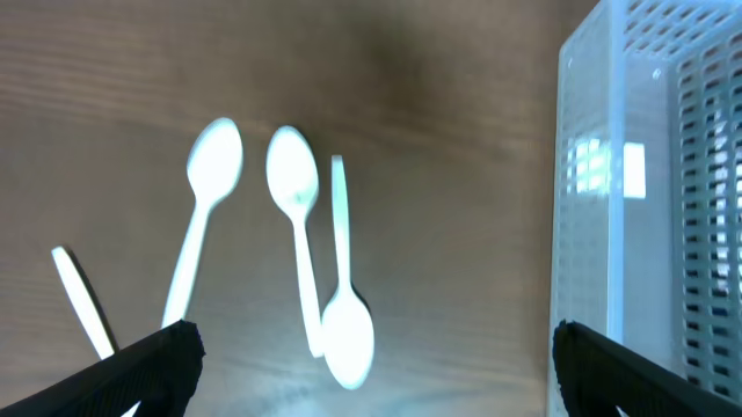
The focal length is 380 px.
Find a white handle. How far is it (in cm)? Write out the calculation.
Position in the image: (307, 287)
Edges: (298, 224), (317, 357)
Span in pixels = √((317 − 298)² + (357 − 224)²) = 134 px
Real span ≈ 10.1 cm
Distance from the camera = focal length × real span ÷ span in pixels = 380 × 10.1 ÷ 134 = 28.6 cm
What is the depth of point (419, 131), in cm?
30.8
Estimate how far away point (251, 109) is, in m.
0.299
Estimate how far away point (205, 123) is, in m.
0.295
